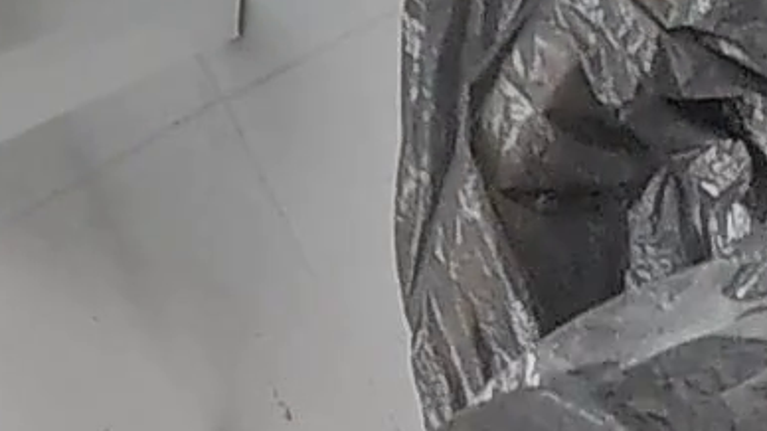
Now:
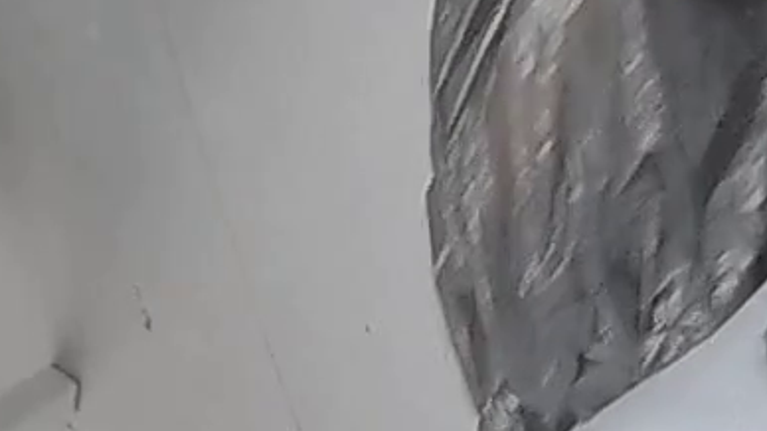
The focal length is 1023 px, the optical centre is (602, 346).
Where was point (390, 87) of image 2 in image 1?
hidden
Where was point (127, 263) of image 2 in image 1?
[263, 364]
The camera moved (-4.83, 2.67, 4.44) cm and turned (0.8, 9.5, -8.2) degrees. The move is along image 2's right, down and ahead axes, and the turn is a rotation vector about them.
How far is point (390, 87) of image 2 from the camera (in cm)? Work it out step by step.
In image 1: hidden, so can't triangulate
Depth ≈ 44.0 cm
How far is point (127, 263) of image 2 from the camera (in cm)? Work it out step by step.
In image 1: (263, 364)
Lens distortion: too large to triangulate
Depth ≈ 53.0 cm
